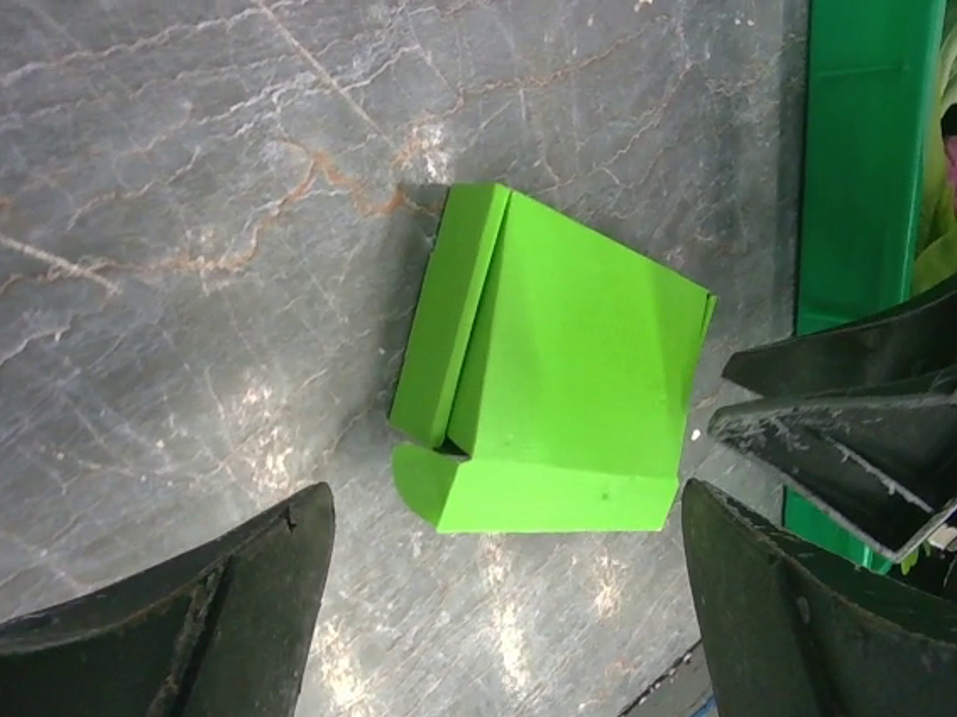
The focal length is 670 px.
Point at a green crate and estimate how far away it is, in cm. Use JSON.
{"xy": [873, 51], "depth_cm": 29.8}
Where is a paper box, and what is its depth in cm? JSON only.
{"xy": [555, 345], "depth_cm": 21.5}
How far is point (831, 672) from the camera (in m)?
0.078
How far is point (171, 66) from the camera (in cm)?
15.2
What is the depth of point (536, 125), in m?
0.228
